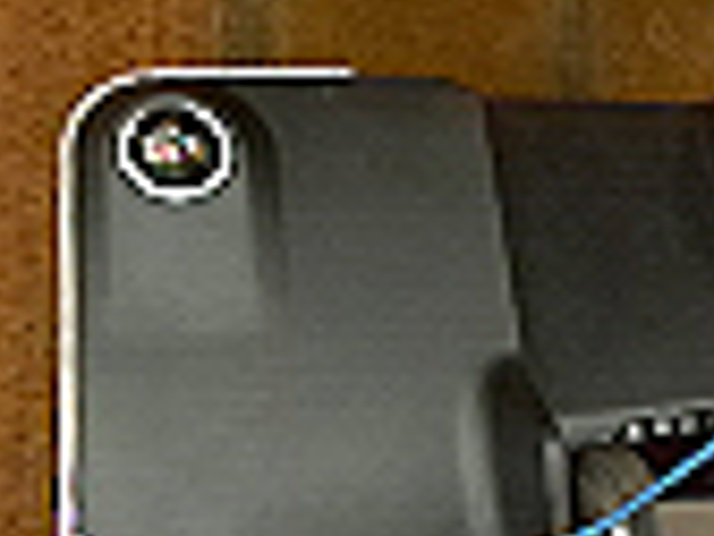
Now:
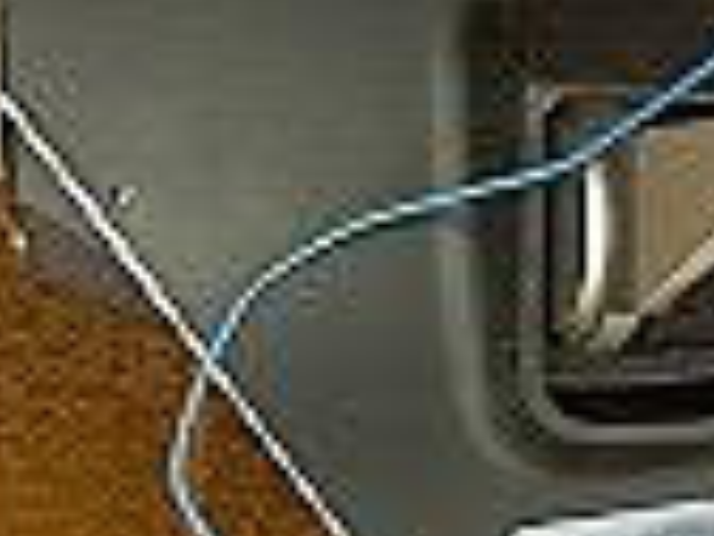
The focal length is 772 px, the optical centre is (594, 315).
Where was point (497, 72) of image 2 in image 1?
[518, 432]
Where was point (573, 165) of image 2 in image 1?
[601, 531]
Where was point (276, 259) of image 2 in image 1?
out of view
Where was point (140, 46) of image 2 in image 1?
[196, 465]
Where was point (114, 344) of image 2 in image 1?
out of view
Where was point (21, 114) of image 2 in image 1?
out of view
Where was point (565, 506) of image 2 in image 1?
out of view
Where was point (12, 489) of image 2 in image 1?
out of view
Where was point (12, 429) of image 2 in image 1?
out of view
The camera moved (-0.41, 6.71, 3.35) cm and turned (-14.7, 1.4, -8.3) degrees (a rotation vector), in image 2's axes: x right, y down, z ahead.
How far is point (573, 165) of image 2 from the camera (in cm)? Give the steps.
In image 1: (601, 531)
Lens distortion: small
Without the rotation = (601, 531) rotated by (14.7, -1.4, 8.3) degrees = (566, 326)
Shift in y = 326 − 165 = 161 px
Pixels from centre = 326 − 315 = 11 px
Depth = (focal length × move down − pixels from centre × move ahead) / shift = (772 × 6.71 − 11 × 3.35) / 161 = (5180.12 − 36.85) / 161 = 5143.27 / 161 = 31.9 cm
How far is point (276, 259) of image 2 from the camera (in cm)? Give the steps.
In image 1: out of view, so can't triangulate
Depth ≈ 37.0 cm
